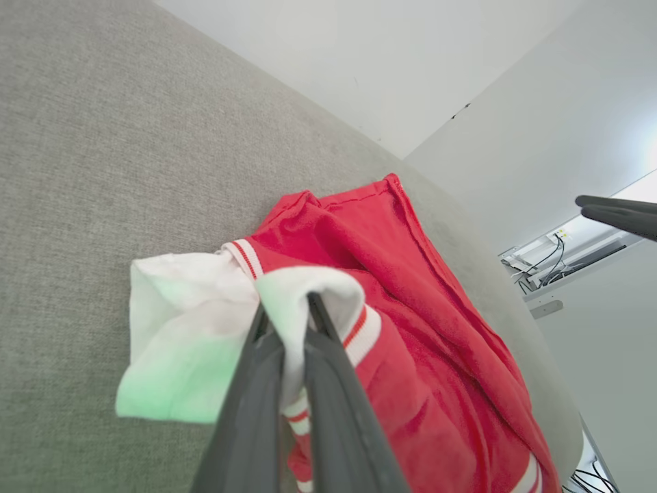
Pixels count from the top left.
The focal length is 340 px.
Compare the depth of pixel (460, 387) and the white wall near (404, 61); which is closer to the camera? Pixel (460, 387)
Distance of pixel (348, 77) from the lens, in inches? About 24.8 inches
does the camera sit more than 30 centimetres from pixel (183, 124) Nope
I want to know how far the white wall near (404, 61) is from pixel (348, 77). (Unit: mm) About 108 millimetres
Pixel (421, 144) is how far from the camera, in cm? About 83.9 centimetres
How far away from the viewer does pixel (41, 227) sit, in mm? About 130 millimetres
